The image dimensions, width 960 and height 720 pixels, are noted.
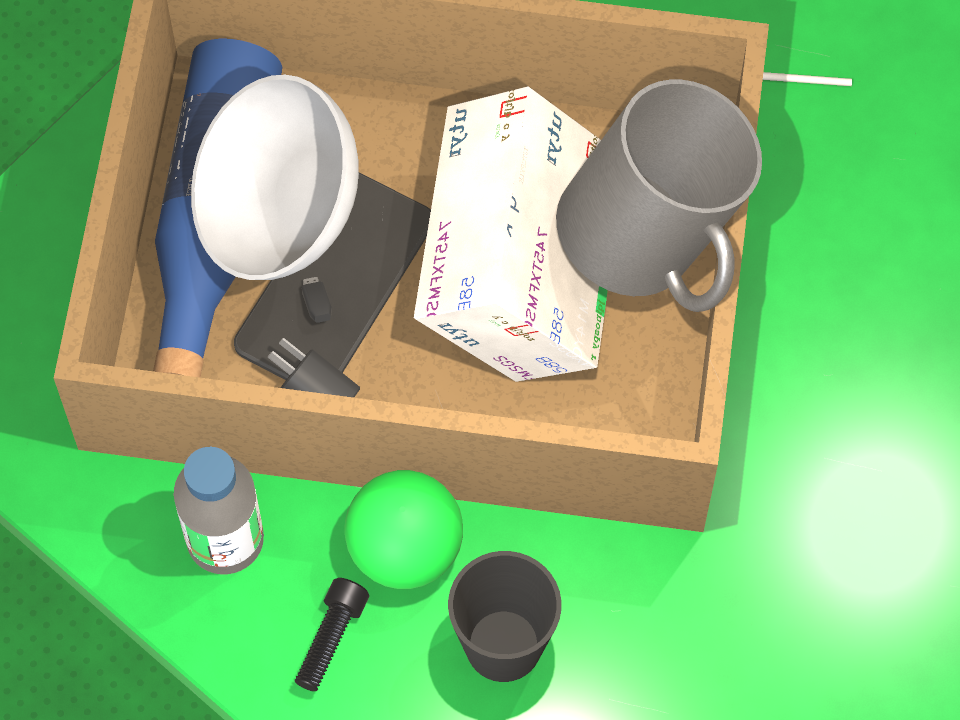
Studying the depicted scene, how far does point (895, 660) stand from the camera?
183.0 cm

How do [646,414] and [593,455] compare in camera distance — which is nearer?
[593,455]

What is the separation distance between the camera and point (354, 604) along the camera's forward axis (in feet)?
5.974

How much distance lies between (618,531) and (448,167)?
0.829 ft

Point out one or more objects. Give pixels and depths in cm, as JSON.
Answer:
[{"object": "phone", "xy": [346, 279], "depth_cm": 191.7}, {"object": "bolt", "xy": [331, 629], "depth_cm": 181.9}]

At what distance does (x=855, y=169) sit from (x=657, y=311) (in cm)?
17.0

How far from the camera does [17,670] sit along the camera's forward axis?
2480 millimetres

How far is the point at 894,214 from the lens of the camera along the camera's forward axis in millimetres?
1948

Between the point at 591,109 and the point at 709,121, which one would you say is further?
the point at 591,109

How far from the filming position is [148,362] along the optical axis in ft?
6.246

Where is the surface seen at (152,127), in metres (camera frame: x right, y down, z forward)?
(-0.213, -0.152, 1.929)

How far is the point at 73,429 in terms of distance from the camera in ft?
6.070

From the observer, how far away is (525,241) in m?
1.819

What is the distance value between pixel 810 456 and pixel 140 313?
441mm

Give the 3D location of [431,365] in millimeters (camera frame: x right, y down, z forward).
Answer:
(-31, 4, 1903)

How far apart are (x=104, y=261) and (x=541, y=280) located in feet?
0.883

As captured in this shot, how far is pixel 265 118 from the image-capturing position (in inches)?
73.79
